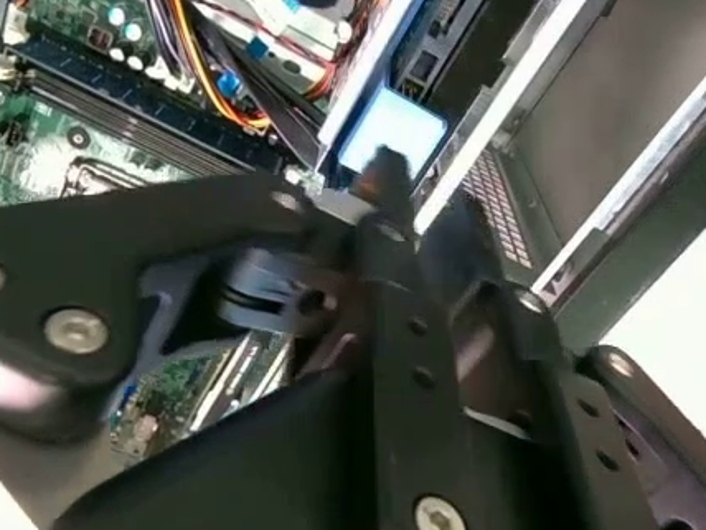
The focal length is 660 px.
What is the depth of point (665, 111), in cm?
21.8
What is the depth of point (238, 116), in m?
0.298
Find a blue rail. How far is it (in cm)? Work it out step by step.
Pixel: (393, 127)
Endpoints: (358, 121), (426, 162)
Apparent size = sqrt((426 - 358)^2 + (162 - 121)^2) = 79 px
Physical size ≈ 2.3 cm
Depth = focal length * physical size / apparent size = 660 * 2.3 / 79 = 19.2 cm
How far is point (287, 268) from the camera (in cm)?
10.8
